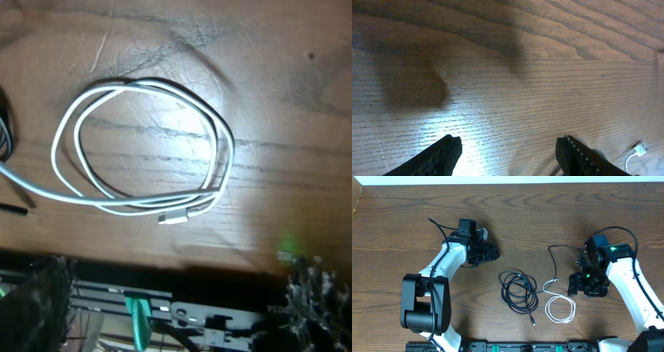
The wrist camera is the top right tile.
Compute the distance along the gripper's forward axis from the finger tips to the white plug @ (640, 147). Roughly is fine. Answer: Roughly 13 cm.
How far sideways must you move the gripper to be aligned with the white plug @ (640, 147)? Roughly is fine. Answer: Roughly 23 cm to the right for the white plug @ (640, 147).
